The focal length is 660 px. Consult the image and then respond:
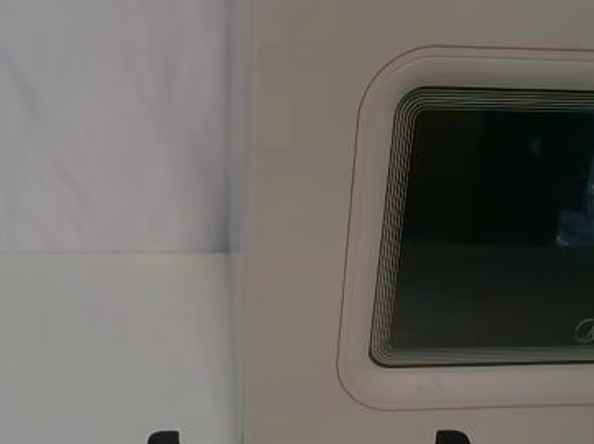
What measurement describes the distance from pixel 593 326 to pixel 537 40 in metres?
0.14

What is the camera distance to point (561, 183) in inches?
10.53

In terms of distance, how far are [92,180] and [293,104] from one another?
34.4cm

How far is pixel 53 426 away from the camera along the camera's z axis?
0.35 meters

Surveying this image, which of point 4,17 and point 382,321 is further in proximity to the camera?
point 4,17

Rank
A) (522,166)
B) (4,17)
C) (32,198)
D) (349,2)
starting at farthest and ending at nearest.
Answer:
(32,198) → (4,17) → (522,166) → (349,2)

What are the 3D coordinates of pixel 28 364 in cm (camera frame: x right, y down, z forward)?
(-16.8, 8.9, 40.0)

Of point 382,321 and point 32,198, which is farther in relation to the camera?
point 32,198

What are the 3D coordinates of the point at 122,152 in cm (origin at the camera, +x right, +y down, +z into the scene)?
(-14.3, -5.7, 52.8)

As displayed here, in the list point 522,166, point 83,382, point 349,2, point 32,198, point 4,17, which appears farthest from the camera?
point 32,198

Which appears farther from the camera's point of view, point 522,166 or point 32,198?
point 32,198

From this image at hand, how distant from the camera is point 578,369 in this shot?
0.991 feet

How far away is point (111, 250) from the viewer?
22.08 inches

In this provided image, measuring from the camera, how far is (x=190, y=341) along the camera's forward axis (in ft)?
1.43

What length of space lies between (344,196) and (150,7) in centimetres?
30.9

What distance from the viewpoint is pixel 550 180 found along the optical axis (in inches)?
10.48

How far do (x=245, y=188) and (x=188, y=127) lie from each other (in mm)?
294

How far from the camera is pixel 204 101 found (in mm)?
521

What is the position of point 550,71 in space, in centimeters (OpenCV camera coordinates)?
(9.2, -5.5, 24.2)

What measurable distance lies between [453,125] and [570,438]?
0.556 ft

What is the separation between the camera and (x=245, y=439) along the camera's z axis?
0.968 ft

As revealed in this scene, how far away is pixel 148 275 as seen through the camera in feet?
1.72

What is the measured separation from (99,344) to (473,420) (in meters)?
0.24
